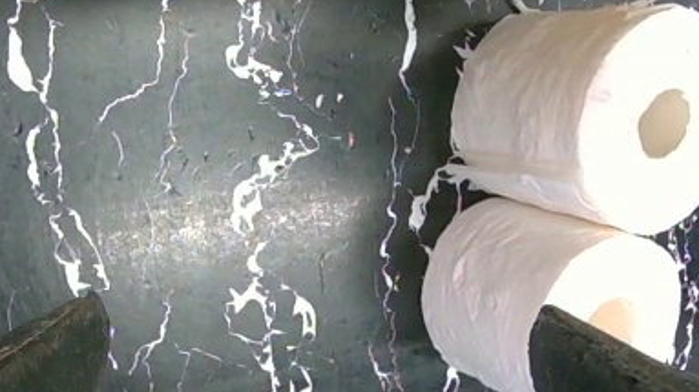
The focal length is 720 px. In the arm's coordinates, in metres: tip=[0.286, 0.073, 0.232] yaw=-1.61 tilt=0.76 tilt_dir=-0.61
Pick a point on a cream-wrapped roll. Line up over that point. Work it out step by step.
Cream-wrapped roll: pixel (508, 259)
Spot straight below the gripper: (113, 166)
Error right in the picture ≈ 0.186 m
Error up in the picture ≈ -0.054 m
Picture right, in the arm's axes = (cos(yaw), sin(yaw)) = (cos(-1.61), sin(-1.61)) = (-0.039, -0.999)
Picture up, in the arm's axes = (-sin(yaw), cos(yaw)) = (0.999, -0.039)
Move = error right × picture right + error up × picture up = 0.186 × (-0.039, -0.999) + (-0.054) × (0.999, -0.039) = (-0.061, -0.184) m
Target = tip + move = (0.286, 0.073) + (-0.061, -0.184) = (0.225, -0.111) m
Length of the move = √((-0.061)² + (-0.184)²) = 0.194 m
Lined up already (within 0.02 m)? 0.194 ≥ 0.02, so no
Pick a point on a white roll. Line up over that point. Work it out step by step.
White roll: pixel (601, 115)
Spot straight below the gripper: (113, 166)
Error right in the picture ≈ 0.199 m
Error up in the picture ≈ 0.024 m
Picture right, in the arm's axes = (cos(yaw), sin(yaw)) = (cos(-1.61), sin(-1.61)) = (-0.039, -0.999)
Picture up, in the arm's axes = (-sin(yaw), cos(yaw)) = (0.999, -0.039)
Move = error right × picture right + error up × picture up = 0.199 × (-0.039, -0.999) + 0.024 × (0.999, -0.039) = (0.016, -0.200) m
Target = tip + move = (0.286, 0.073) + (0.016, -0.200) = (0.302, -0.127) m
Length of the move = √(0.016² + (-0.200)²) = 0.201 m
Lined up already (within 0.02 m)? 0.201 ≥ 0.02, so no
